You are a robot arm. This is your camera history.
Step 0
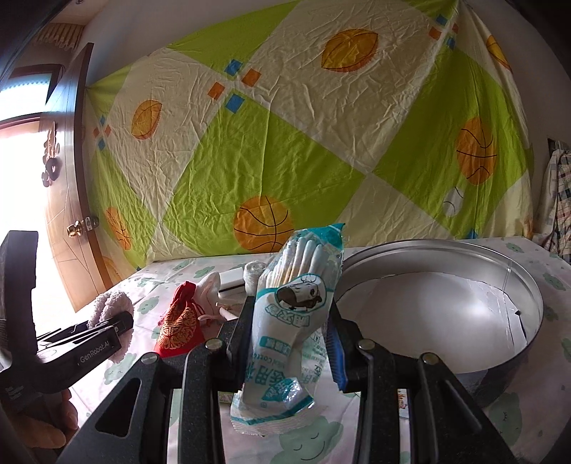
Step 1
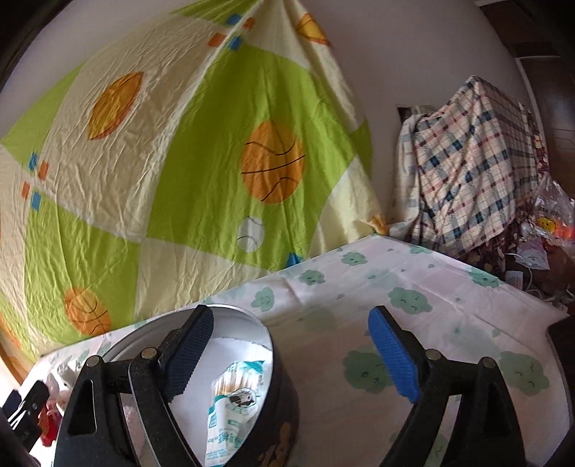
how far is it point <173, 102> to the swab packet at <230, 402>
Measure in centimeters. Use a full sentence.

Between point <173, 102> and the swab packet at <230, 402>, the distance is 46.9 cm.

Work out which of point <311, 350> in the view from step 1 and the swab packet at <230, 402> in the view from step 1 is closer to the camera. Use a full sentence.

Of the swab packet at <230, 402> in the view from step 1 and point <311, 350> in the view from step 1, the one nearer the lens is the swab packet at <230, 402> in the view from step 1.

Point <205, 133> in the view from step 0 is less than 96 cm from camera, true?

yes

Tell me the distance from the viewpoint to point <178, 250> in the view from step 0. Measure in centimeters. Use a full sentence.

The distance between the lens and point <178, 250> in the view from step 0 is 60.4 cm.

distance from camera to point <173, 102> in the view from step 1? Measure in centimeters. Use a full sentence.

Point <173, 102> in the view from step 1 has a depth from the camera of 30.9 cm.

